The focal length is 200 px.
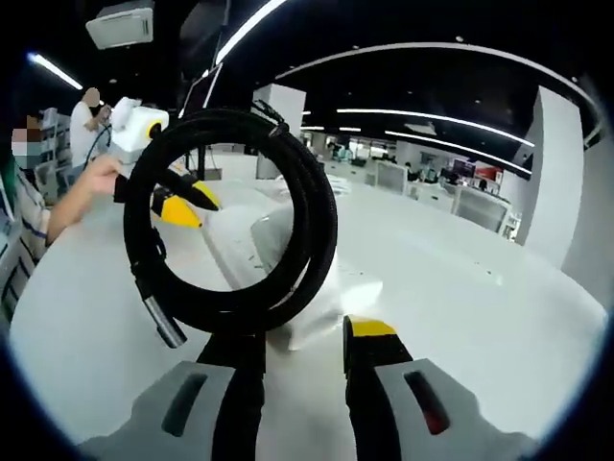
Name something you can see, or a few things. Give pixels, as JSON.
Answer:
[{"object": "coiled black cable", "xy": [235, 226]}]

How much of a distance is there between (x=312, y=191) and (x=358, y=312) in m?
0.12

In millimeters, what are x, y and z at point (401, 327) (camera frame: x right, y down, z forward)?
(77, 78, 137)

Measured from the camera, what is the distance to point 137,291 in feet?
0.41

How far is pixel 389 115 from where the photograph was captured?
4019mm

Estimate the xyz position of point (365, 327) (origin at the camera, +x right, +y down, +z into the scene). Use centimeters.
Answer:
(3.0, 4.8, 9.0)

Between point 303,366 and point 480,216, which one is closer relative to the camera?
point 303,366

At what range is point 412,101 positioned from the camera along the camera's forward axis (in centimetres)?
319.9

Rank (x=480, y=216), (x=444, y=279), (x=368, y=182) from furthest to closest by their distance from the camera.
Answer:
(x=368, y=182) → (x=480, y=216) → (x=444, y=279)

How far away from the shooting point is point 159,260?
0.239 feet

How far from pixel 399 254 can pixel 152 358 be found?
0.29 metres

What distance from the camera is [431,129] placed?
12.319 feet

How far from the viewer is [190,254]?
195 millimetres

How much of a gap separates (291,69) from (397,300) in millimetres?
4565

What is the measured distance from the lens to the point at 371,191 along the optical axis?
31.05 inches

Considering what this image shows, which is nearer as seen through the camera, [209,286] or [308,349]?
[308,349]

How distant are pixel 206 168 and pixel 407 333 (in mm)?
2085

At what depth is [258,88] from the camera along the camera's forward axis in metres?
4.22
